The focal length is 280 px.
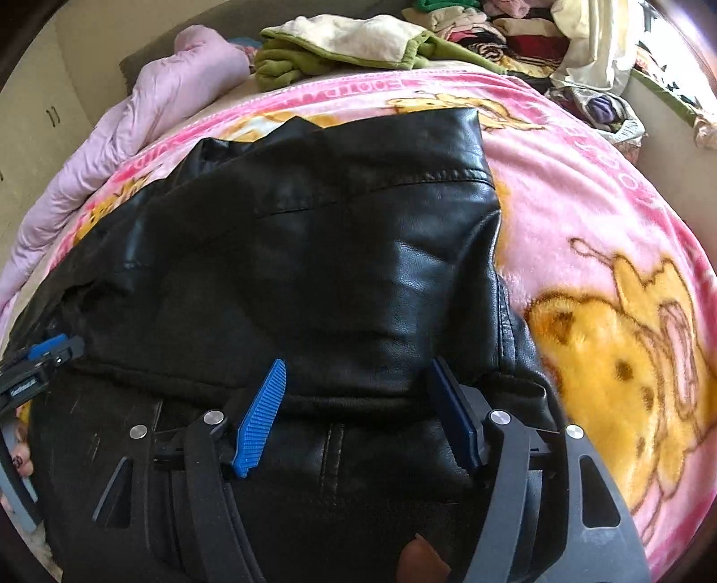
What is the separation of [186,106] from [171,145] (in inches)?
15.99

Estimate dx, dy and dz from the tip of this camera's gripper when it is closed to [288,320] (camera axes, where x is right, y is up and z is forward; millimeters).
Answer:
(-35, 23, 4)

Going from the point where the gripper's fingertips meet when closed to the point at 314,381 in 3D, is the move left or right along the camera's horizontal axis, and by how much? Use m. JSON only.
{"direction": "left", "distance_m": 0.019}

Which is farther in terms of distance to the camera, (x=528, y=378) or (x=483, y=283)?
(x=483, y=283)

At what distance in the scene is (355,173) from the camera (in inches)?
5.88

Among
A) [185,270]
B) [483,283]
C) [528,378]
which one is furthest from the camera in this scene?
[185,270]

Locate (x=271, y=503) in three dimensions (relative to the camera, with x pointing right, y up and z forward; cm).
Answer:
(-3.6, -8.9, 8.8)

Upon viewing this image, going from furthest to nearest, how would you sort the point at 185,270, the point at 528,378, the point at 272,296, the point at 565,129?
the point at 565,129 > the point at 185,270 > the point at 272,296 > the point at 528,378

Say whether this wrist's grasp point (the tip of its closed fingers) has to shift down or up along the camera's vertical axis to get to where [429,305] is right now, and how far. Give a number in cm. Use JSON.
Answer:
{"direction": "up", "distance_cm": 3.1}

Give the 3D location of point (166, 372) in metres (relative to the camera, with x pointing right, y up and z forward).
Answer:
(-0.110, -0.046, 0.128)

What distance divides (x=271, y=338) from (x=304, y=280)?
0.112 ft

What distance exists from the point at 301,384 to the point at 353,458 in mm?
40

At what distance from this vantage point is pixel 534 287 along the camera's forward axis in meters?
0.132

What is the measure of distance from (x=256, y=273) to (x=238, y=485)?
11.2 cm

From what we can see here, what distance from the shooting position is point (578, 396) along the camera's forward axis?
94mm

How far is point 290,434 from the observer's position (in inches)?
4.24

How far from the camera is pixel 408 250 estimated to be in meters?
0.129

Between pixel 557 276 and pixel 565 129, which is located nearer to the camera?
pixel 557 276

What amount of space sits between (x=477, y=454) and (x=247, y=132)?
1.476 ft

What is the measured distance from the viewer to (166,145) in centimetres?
41.6

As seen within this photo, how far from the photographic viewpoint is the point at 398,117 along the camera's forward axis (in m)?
0.156

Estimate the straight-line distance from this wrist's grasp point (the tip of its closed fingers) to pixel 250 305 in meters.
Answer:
0.067

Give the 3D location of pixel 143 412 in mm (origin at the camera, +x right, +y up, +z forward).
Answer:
(-126, -70, 115)

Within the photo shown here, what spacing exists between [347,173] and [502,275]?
4.20 inches

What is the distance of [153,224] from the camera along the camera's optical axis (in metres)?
0.182

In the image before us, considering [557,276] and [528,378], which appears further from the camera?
[557,276]

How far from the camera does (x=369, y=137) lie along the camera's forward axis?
15.4 centimetres
